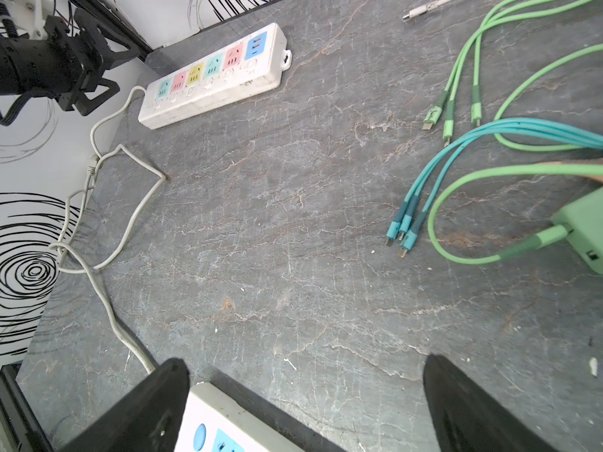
### If I want the fingers aimed exactly at the power strip @ (241, 71), how do I shift them without going forward? Measure in metres.
0.083 meters to the left, 0.107 meters up

### From the fingertips, how far forward (along the gripper axis) is the power strip @ (241, 71)? Measure in metres.
0.339 meters

